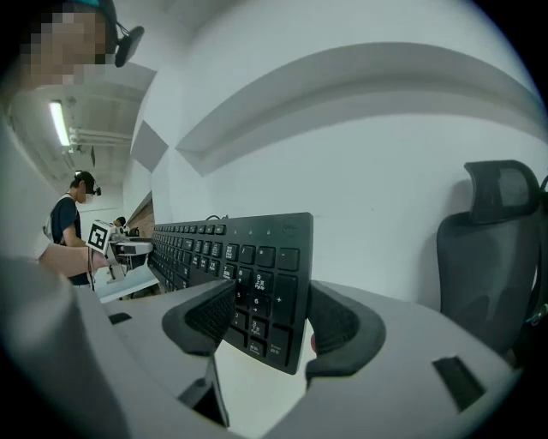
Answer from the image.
Question: What is the distance between the camera and point (255,182), in m?
Answer: Approx. 0.513 m.

Question: Tell me: point (253,283) or point (335,272), which is nearer the camera?
Answer: Point (253,283).

Question: I'd like the distance from the camera to point (169,155). Answer in m.
Answer: Approx. 0.513 m.

Question: What's the distance to point (367,241) from the camera position, in m?
Answer: Approx. 0.345 m.

Question: What's the straight distance from point (169,155) over to point (255,182), in m?
Answer: Approx. 0.477 m.

